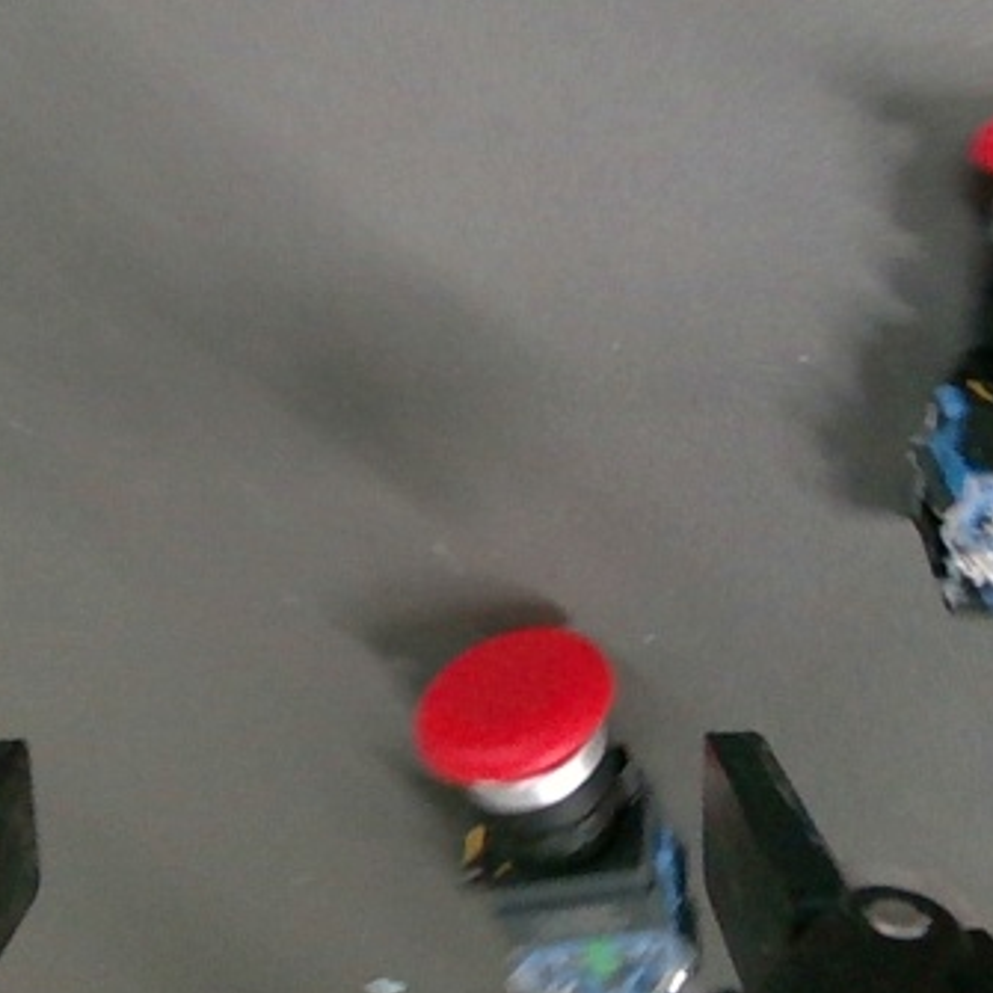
Operator: Determine whether the red-capped button at (x=526, y=698) is narrower than 9 cm.
A: Yes B: No
Robot: A: Yes
Operator: Checking: how far is the red-capped button at (x=526, y=698) from my camera right now?
A: 92.3 cm B: 43.7 cm C: 20.7 cm
Robot: C: 20.7 cm
